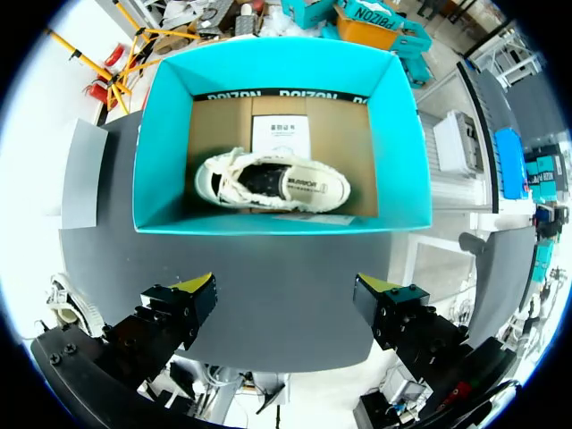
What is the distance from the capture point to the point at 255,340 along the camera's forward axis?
35.4 centimetres

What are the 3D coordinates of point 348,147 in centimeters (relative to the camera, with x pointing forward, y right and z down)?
(34.5, 12.1, -12.7)

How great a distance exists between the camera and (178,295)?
2.92 inches

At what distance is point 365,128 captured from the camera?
0.34 m

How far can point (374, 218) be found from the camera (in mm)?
313

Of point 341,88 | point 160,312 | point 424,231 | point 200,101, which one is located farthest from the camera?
point 424,231

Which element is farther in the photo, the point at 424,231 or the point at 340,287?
the point at 424,231

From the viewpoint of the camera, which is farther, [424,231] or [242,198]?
[424,231]

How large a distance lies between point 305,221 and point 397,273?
29.6 centimetres

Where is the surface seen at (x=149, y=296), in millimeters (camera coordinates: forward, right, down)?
(64, -64, 39)

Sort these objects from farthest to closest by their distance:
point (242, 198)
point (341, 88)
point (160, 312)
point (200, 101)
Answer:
point (200, 101), point (341, 88), point (242, 198), point (160, 312)

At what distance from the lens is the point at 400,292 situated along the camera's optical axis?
0.251ft

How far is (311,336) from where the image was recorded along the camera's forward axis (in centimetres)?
35.6

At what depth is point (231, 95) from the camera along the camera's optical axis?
32.7cm

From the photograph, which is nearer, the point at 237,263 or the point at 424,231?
the point at 237,263

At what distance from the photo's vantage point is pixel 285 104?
0.34 meters

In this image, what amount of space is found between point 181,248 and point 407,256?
1.686ft

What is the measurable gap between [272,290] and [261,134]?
0.31 m

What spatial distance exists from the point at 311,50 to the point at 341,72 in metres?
0.07

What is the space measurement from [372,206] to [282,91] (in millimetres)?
288

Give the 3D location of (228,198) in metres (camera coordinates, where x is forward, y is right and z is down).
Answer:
(0.272, -0.087, -0.020)

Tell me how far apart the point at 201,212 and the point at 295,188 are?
0.19m

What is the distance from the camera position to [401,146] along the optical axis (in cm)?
24.9
